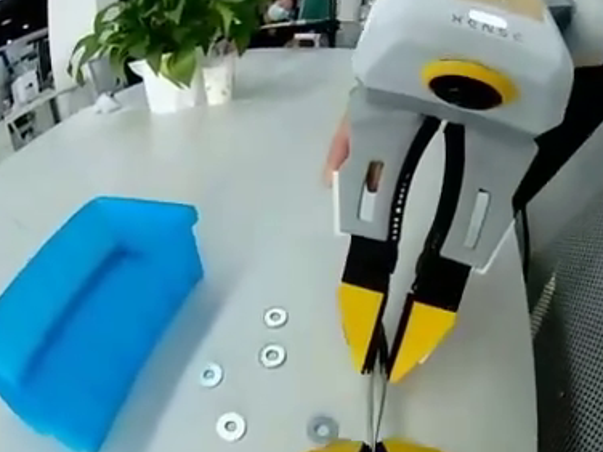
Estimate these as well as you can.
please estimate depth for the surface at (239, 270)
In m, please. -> 0.246
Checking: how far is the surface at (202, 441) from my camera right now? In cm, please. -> 14.2
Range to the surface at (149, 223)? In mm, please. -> 242
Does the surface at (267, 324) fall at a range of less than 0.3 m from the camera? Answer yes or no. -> Yes
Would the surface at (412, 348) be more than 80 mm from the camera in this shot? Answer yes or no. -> Yes
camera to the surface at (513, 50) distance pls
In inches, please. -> 2.6
